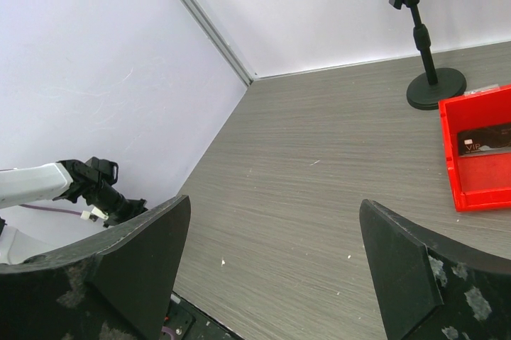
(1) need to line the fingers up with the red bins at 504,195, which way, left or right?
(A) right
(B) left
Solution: (A)
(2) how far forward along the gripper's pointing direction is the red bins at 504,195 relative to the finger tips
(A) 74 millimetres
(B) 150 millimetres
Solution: (B)
